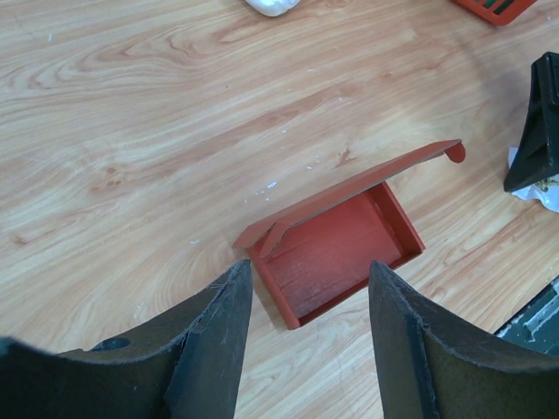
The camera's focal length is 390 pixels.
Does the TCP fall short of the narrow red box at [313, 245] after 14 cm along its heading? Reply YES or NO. NO
